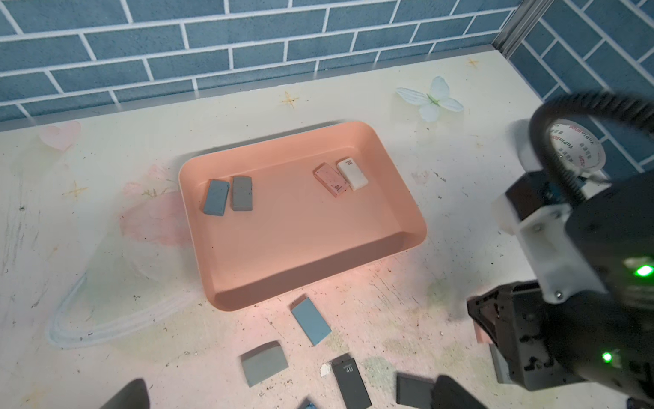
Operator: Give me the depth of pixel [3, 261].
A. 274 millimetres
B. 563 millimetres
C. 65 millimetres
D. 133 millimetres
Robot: A. 274 millimetres
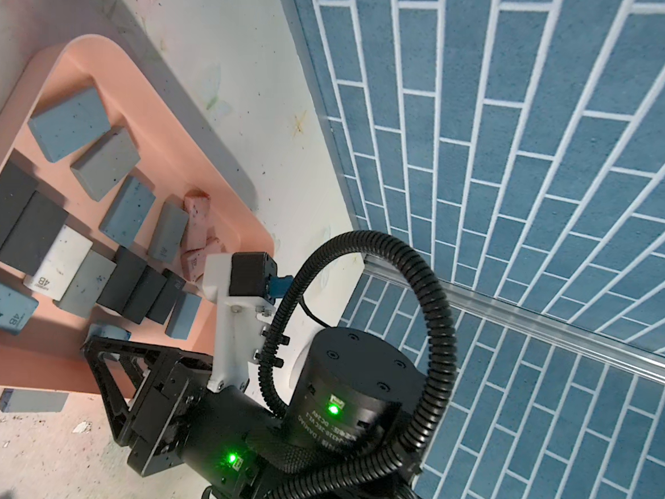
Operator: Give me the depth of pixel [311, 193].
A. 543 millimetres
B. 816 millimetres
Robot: A. 543 millimetres
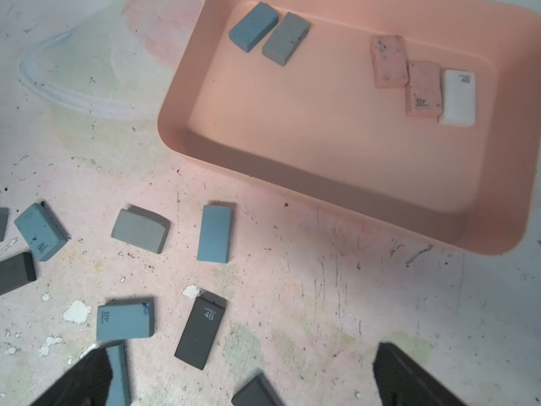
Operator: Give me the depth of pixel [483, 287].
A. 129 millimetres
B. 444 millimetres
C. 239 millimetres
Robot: C. 239 millimetres
